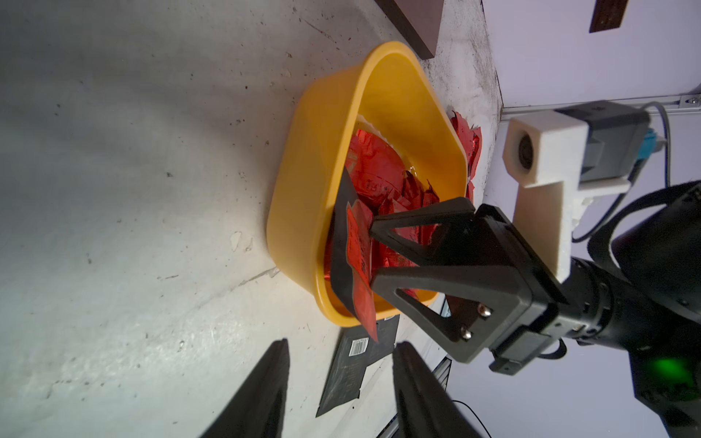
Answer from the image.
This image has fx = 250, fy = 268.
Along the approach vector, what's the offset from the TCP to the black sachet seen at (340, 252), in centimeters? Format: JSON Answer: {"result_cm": 4.0}
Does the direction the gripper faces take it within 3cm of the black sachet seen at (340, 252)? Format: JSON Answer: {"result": true}
